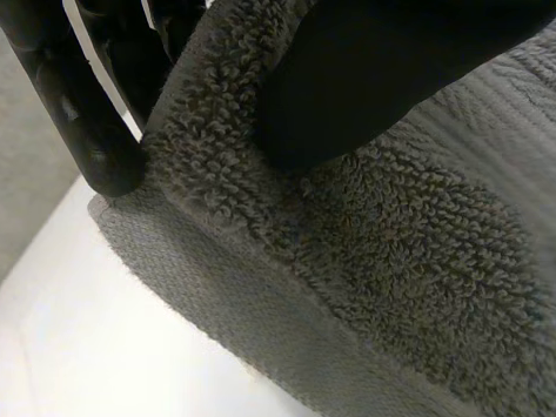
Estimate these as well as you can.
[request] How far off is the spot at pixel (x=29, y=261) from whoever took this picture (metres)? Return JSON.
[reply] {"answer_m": 0.610}
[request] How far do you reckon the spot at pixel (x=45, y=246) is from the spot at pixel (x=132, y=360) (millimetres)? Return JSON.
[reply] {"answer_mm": 312}
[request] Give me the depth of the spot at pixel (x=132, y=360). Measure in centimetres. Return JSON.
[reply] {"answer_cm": 37.3}
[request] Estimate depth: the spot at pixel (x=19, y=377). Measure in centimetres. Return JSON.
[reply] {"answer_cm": 46.9}
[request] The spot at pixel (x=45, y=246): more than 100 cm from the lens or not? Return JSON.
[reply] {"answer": false}
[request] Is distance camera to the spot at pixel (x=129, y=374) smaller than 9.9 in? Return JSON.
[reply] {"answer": false}
